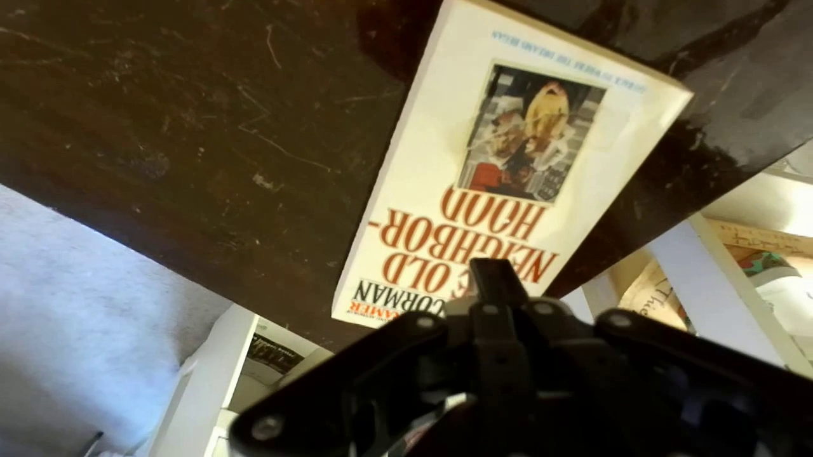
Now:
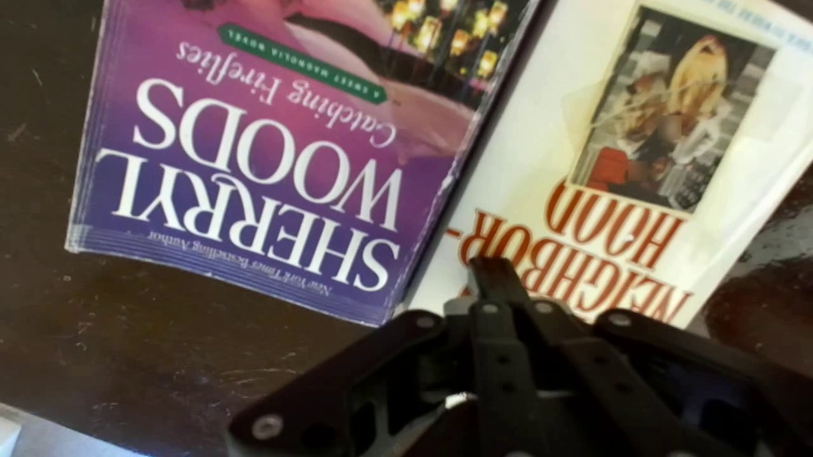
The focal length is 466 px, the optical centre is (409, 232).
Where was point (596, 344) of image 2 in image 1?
on the gripper
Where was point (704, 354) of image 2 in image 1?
on the gripper
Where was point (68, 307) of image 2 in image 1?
out of view
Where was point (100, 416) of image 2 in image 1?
out of view
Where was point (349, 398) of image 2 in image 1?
on the gripper
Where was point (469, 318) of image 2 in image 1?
on the gripper
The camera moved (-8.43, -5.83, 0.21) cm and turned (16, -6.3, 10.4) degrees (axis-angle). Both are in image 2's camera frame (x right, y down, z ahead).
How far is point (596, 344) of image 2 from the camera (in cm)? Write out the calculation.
Same point in image 1: it moves with the camera, so can't triangulate
Estimated depth ≈ 10.3 cm
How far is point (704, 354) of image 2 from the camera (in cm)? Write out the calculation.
Same point in image 1: it moves with the camera, so can't triangulate
Estimated depth ≈ 10.6 cm
